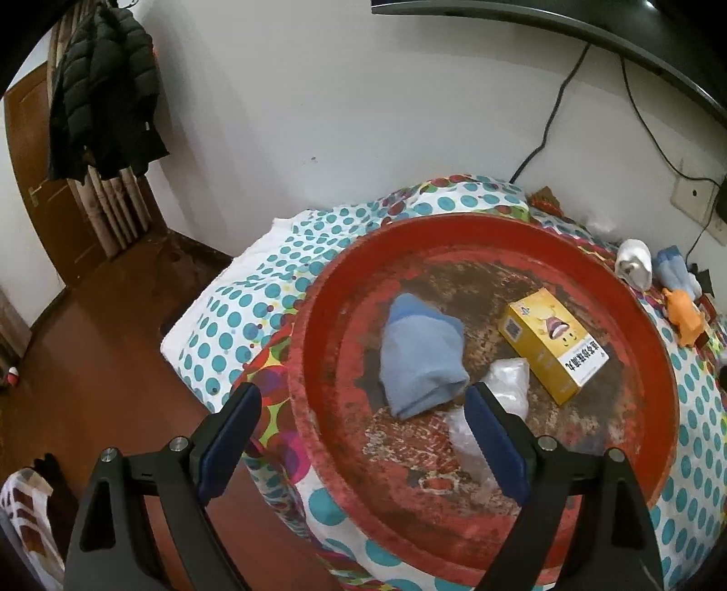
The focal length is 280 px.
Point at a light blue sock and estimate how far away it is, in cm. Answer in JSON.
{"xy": [422, 374], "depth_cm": 15.3}
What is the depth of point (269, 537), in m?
0.582
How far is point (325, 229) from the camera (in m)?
0.599
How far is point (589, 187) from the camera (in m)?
0.312
